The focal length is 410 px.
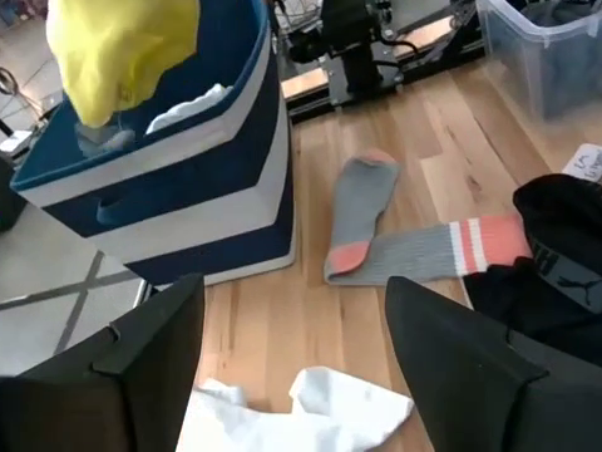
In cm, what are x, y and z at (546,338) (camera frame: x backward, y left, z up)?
(-37.5, -21.6, -10.0)

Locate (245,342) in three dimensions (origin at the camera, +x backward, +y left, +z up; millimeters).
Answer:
(-508, 71, -147)

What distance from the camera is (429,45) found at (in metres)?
0.815

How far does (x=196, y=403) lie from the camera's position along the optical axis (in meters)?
0.407

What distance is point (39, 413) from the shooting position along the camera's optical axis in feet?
0.115

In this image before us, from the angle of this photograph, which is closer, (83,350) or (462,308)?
(83,350)

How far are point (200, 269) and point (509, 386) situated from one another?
20.90 inches

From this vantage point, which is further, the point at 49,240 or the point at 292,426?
the point at 49,240

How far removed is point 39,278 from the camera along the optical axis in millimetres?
2818

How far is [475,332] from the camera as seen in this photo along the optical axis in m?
0.076

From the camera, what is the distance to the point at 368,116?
2.532 feet

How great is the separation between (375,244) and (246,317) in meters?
0.195

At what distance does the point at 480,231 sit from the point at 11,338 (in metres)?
2.913

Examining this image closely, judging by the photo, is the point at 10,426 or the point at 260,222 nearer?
the point at 10,426

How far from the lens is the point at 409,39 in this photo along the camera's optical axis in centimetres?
87.2

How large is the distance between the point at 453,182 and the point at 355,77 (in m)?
0.329

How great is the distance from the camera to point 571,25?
447mm

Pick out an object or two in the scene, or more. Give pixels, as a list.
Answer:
- white cloth (191, 107)
- neon yellow cloth (119, 57)
